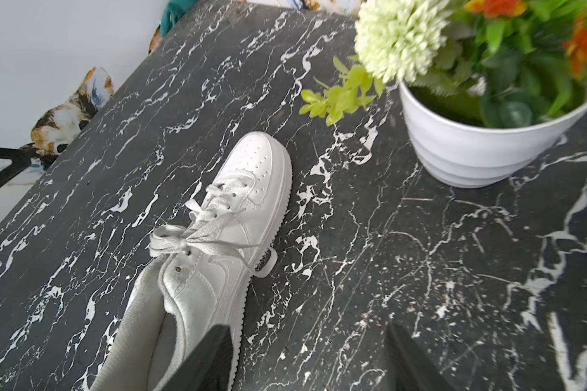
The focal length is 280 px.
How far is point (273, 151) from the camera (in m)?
0.315
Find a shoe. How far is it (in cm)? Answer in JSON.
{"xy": [188, 295], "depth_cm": 22.1}
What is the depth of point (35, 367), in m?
0.342
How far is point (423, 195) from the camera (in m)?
0.287
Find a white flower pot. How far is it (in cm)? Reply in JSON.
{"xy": [468, 156], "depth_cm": 20.4}
